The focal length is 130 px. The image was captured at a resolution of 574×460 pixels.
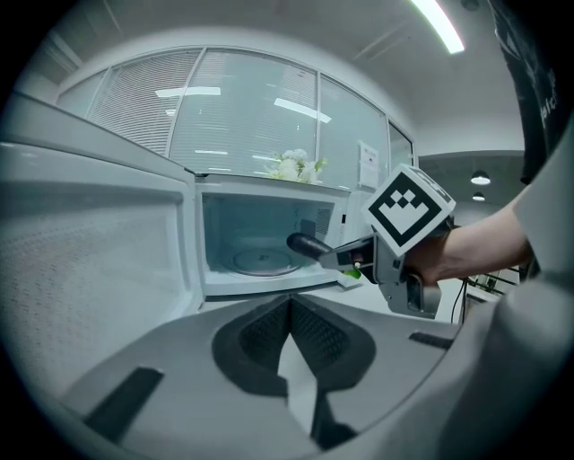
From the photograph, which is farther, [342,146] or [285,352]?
[342,146]

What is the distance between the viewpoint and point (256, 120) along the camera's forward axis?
0.80m

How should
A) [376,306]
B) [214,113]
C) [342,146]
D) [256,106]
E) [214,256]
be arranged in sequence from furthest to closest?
[342,146]
[256,106]
[214,113]
[214,256]
[376,306]

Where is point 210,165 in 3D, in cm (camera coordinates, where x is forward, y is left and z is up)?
(76.1, 50.5, 41.3)

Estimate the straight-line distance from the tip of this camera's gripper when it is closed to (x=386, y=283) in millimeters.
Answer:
115

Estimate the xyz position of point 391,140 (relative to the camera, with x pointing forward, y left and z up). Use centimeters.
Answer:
(143.6, -146.2, 126.0)

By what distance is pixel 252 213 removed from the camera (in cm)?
51.0

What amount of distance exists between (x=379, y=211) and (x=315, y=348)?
130mm

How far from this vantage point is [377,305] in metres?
0.26

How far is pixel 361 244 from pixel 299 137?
107.2 centimetres

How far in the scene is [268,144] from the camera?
864mm

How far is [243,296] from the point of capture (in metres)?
0.28

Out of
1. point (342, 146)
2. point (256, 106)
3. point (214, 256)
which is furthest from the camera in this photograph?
point (342, 146)

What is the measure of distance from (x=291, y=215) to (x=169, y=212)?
451mm

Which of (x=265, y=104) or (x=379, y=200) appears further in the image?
(x=265, y=104)

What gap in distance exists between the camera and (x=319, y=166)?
0.35 metres

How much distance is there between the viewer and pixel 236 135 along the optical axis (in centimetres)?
77.6

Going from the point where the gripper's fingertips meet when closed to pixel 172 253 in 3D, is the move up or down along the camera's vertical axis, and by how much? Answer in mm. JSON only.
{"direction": "up", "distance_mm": 20}

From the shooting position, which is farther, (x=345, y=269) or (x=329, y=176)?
(x=329, y=176)

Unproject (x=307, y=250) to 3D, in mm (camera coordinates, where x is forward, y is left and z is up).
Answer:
(252, -36, -39)

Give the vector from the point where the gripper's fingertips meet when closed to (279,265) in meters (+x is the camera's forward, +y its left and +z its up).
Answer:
(0.244, 0.032, -0.043)

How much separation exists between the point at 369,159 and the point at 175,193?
5.429ft

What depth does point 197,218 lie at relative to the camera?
20.9cm

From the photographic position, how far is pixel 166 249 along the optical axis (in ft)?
0.46

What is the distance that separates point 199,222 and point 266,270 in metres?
0.18

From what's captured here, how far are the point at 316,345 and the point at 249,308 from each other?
0.166 feet

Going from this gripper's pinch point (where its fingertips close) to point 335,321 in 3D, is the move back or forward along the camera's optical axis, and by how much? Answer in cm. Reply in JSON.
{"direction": "back", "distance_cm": 4.4}
